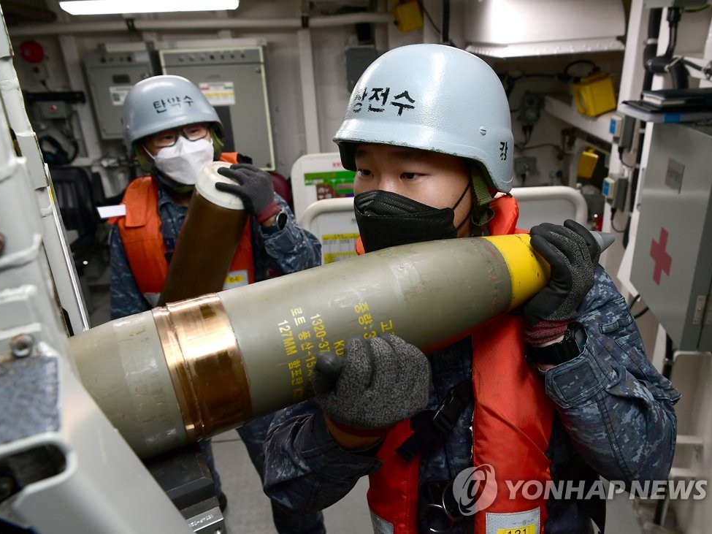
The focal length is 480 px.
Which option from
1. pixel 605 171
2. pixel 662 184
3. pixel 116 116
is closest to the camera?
pixel 662 184

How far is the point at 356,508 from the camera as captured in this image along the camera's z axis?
2461 mm

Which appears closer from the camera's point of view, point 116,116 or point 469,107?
point 469,107

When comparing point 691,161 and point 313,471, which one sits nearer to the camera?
point 313,471

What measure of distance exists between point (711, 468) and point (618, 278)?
3.28ft

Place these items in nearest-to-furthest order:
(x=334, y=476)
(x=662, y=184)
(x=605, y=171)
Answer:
(x=334, y=476) → (x=662, y=184) → (x=605, y=171)

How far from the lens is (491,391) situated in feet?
3.23

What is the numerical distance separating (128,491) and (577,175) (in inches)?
143

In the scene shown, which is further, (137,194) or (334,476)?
(137,194)

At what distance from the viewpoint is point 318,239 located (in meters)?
2.30

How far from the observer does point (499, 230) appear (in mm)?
1107

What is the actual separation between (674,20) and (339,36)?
10.1 feet

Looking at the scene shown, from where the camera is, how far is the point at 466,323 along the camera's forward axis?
898 millimetres

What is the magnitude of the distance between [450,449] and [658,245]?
1.31 m

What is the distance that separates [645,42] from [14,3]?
4.38 meters

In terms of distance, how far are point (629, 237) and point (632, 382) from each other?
6.31 feet

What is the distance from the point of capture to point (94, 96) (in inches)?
168

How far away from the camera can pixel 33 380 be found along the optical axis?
40 cm

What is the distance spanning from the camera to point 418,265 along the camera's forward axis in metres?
0.86

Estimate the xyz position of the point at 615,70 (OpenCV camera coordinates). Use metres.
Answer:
(1.90, -1.44, 3.51)

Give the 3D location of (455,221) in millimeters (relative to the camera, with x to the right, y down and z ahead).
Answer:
(221, -101, 1068)

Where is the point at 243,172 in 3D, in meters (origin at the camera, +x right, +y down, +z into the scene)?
(-0.37, -0.32, 1.58)

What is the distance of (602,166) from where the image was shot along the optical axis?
3.43 metres
